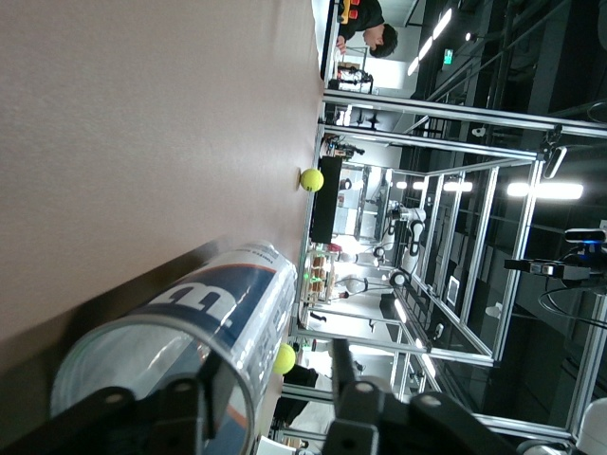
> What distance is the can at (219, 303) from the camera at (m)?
0.169 meters
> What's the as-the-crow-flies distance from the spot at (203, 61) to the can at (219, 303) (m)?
0.158 meters
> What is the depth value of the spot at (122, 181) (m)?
0.163 meters
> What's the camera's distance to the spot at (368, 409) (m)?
0.105 meters
